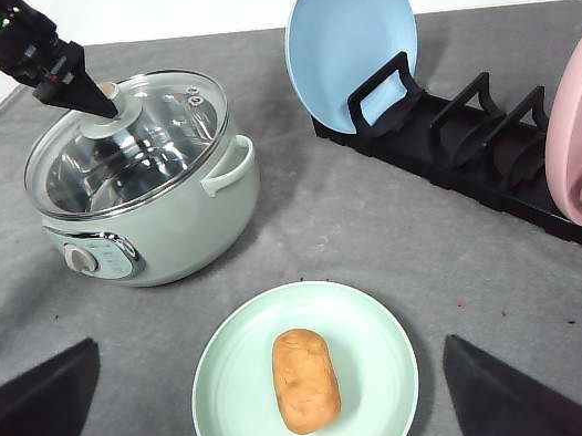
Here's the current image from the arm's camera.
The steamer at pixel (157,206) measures 219 mm across.
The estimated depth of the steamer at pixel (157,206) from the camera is 477 mm.
